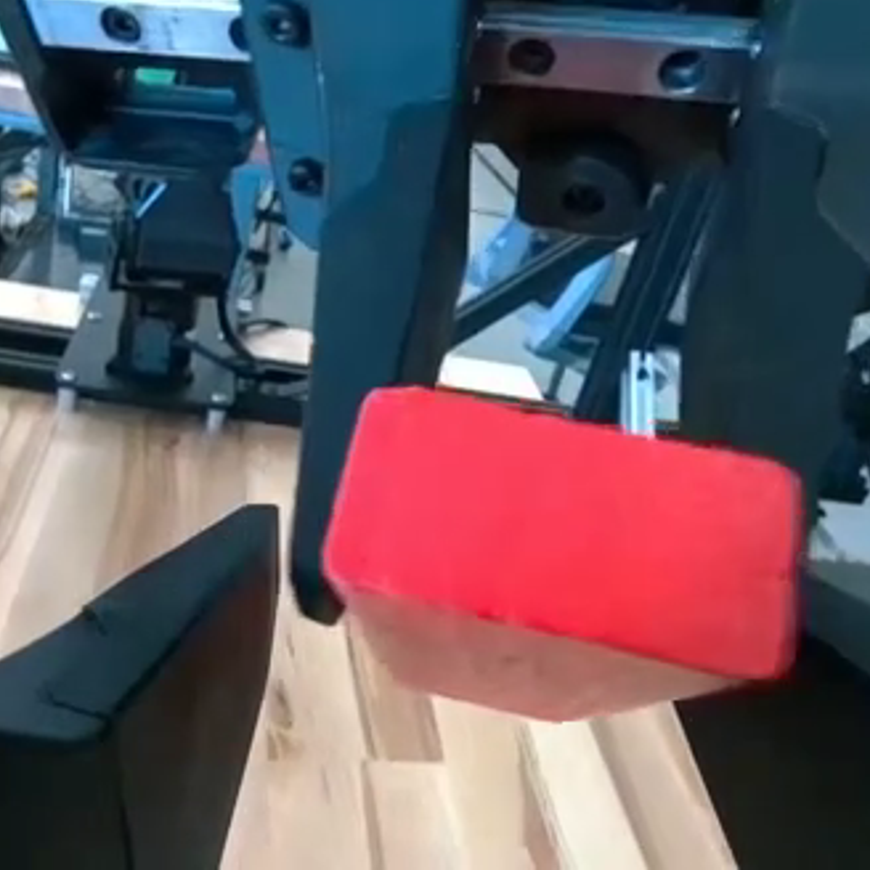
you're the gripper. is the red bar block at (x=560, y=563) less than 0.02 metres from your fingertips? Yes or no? No.
